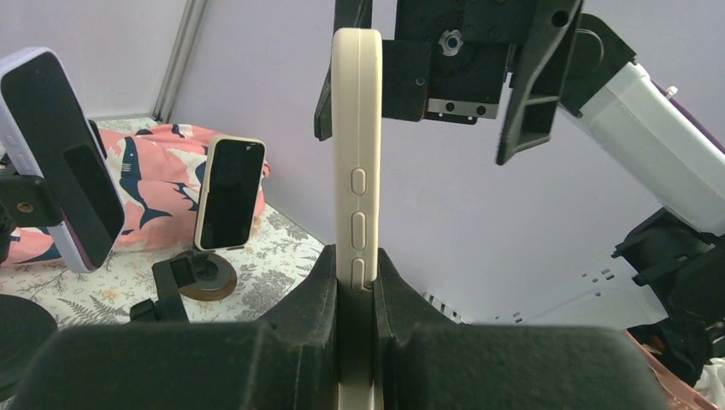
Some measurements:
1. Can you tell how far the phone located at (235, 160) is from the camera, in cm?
45.2 centimeters
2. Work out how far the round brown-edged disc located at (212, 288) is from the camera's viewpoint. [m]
0.500 meters
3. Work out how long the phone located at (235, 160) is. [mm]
150 millimeters
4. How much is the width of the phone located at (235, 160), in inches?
2.9 inches
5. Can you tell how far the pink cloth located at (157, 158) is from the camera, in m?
0.556 meters
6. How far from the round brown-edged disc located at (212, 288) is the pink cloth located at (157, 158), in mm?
221 millimeters
